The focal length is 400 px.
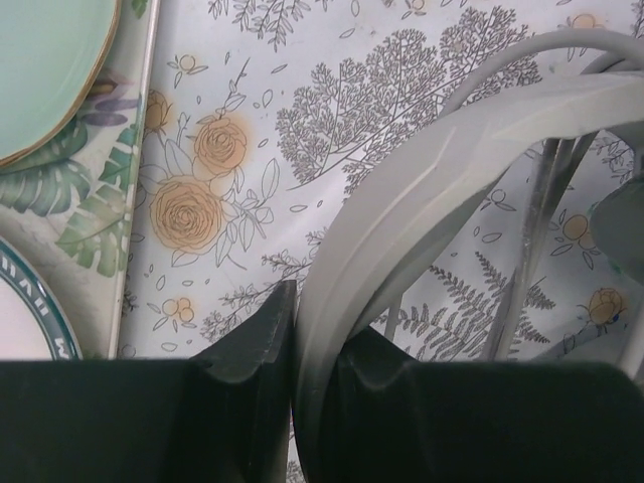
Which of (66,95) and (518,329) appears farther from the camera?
(518,329)

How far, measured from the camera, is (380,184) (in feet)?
0.31

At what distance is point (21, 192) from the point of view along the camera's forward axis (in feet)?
0.67

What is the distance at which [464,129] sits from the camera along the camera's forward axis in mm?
88

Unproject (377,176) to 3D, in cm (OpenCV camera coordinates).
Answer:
(1.6, -1.7, 9.9)

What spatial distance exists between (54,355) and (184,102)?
0.484 feet

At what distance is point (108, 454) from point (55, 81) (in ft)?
0.67

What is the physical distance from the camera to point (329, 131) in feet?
0.65

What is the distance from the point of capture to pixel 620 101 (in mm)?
81

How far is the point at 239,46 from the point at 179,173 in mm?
70

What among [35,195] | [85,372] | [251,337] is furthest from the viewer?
[35,195]

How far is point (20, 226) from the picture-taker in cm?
20.6

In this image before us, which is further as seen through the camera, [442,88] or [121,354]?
[121,354]

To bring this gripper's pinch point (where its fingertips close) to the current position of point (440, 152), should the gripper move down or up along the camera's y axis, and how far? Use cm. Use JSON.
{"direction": "up", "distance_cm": 3.8}

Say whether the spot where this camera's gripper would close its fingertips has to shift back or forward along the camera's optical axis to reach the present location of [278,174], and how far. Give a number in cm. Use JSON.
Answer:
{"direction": "forward", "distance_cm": 5.2}

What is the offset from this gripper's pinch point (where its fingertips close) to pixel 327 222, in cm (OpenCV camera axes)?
(0.8, -2.9, 5.4)

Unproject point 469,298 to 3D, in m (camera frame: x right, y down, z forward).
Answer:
(0.080, 0.028, 0.204)

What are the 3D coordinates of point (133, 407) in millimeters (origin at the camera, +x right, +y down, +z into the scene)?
(-14, 13, 31)

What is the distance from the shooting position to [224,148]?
0.20m

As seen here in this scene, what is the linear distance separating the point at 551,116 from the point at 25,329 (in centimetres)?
24.7

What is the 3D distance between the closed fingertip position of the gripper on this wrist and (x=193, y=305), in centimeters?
9.3

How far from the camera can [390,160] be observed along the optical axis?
9.9 cm

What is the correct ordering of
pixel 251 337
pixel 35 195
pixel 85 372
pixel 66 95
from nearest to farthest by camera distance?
pixel 85 372
pixel 251 337
pixel 66 95
pixel 35 195

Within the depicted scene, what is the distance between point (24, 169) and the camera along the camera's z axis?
0.20m

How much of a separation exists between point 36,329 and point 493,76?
0.26 meters

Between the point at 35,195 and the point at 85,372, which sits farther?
the point at 35,195

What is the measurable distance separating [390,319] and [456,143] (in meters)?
0.14
